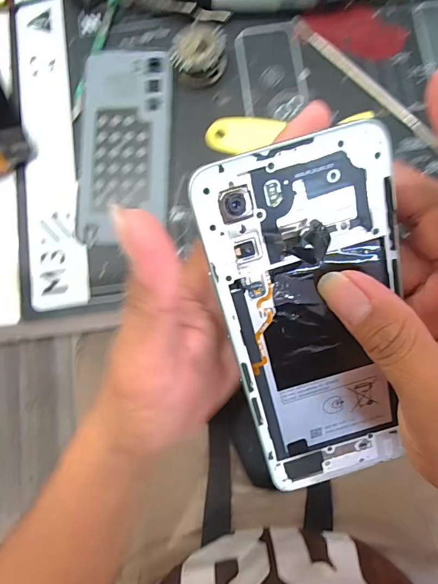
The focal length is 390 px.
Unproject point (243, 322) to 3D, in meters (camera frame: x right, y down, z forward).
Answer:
(0.010, 0.013, 0.164)

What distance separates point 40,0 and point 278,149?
325mm

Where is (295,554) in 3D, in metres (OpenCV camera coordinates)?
(0.060, 0.203, 0.301)

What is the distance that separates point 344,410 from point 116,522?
0.486 feet

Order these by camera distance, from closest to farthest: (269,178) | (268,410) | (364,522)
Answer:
(269,178), (268,410), (364,522)

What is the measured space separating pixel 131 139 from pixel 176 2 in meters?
0.112

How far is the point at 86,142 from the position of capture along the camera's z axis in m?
0.308

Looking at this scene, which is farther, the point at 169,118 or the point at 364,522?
the point at 364,522

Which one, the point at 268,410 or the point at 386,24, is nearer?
the point at 268,410

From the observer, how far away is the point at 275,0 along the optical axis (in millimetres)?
301

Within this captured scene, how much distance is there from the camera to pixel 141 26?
1.066ft

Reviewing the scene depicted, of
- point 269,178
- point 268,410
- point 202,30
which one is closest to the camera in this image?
point 269,178

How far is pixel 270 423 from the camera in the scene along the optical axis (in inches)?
7.25

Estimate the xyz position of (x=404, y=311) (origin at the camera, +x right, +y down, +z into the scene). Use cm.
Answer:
(7.0, 0.7, 14.5)

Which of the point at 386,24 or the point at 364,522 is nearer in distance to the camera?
the point at 386,24

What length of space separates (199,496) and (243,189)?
40.6cm

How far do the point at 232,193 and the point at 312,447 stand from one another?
0.130m

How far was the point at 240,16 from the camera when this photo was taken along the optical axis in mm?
314

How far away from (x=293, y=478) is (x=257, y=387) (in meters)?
0.061

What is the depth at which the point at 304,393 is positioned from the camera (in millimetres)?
180

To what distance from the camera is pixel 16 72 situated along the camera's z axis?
32.5 centimetres

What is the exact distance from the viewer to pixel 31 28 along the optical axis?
0.329 metres

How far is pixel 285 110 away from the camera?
12.14 inches
